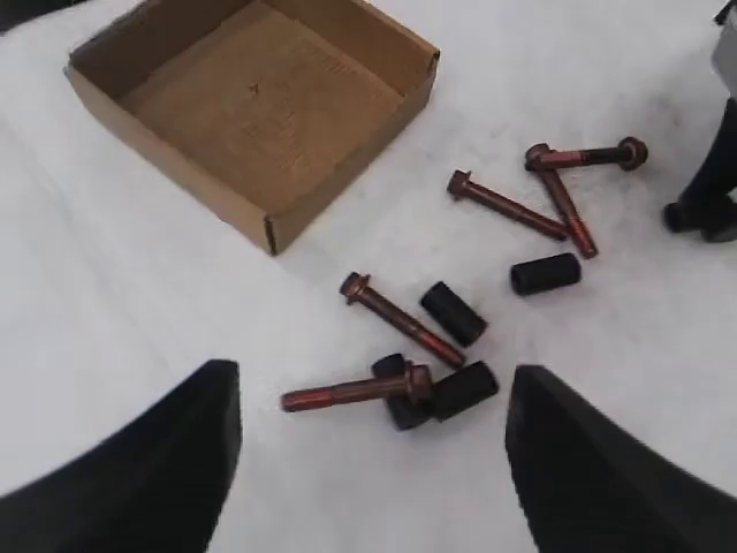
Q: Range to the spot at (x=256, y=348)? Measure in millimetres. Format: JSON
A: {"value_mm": 287}
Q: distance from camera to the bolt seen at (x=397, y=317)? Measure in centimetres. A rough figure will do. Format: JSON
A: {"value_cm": 29}
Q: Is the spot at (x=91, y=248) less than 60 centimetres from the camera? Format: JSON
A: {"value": true}
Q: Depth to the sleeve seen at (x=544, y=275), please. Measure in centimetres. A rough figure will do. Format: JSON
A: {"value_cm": 30}
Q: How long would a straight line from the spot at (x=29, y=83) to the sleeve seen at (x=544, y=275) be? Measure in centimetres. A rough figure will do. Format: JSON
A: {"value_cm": 33}
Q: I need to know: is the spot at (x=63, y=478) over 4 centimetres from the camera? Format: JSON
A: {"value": true}
